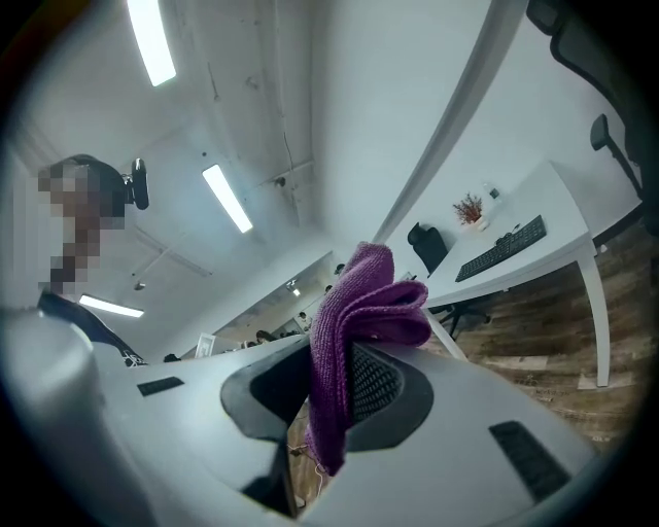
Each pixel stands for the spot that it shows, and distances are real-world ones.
the point at (257, 237) to the point at (303, 269) dist	1.24 m.
the point at (267, 314) to the point at (446, 320) dist	4.65 m.
the point at (319, 235) to the point at (263, 286) dist	1.77 m.
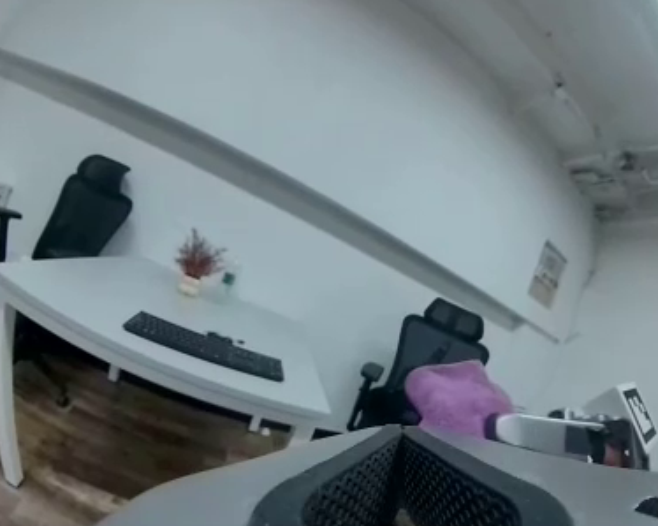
the point at (590, 354) to the point at (606, 343) dist	0.19 m.
the point at (303, 217) to the point at (437, 500) dist	1.61 m.
the point at (303, 298) to the point at (426, 345) dist	0.78 m.
